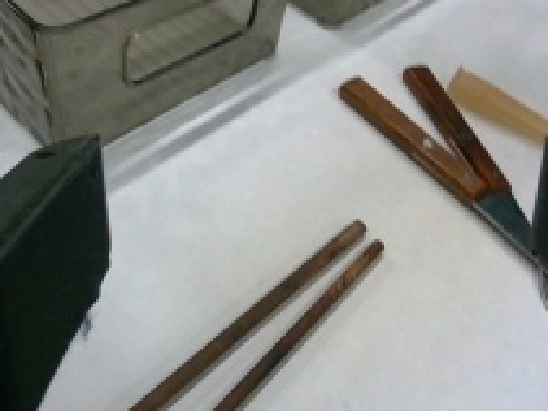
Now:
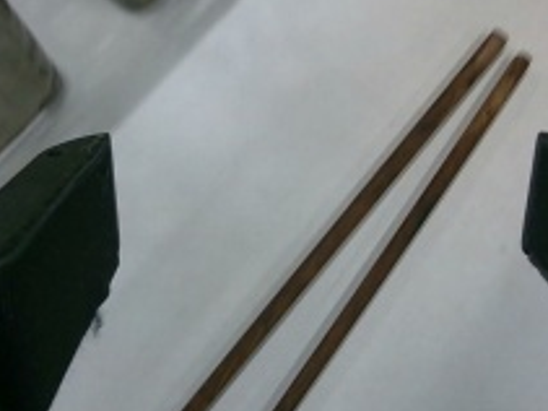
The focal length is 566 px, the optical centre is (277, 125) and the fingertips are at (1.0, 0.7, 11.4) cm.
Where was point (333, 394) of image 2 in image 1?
out of view
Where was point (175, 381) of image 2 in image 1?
out of view
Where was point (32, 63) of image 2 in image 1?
out of view
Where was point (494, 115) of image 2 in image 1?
[350, 285]
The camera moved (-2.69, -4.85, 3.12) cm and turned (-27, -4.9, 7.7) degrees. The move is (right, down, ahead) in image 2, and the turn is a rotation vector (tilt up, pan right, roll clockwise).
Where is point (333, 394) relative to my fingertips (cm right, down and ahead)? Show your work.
Same point in image 1: out of view, so can't triangulate
Estimated depth ≈ 17.5 cm
Right of the camera = (x - centre x) * depth / focal length = (333 - 277) * 17.5 / 566 = 1.7 cm
Down from the camera = (y - centre y) * depth / focal length = (394 - 125) * 17.5 / 566 = 8.3 cm
Offset = (right, down, depth) - fingertips = (1.7, 8.3, 17.5) - (1.0, 0.7, 11.4) = (0.7, 7.6, 6.1) cm
Would closing now pinch that exact spot? no
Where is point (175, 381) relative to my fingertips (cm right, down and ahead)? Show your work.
Same point in image 1: out of view, so can't triangulate
Estimated depth ≈ 17.6 cm
Right of the camera = (x - centre x) * depth / focal length = (175 - 277) * 17.6 / 566 = -3.2 cm
Down from the camera = (y - centre y) * depth / focal length = (381 - 125) * 17.6 / 566 = 8.0 cm
Offset = (right, down, depth) - fingertips = (-3.2, 8.0, 17.6) - (1.0, 0.7, 11.4) = (-4.2, 7.3, 6.2) cm
Would closing now pinch that exact spot? no
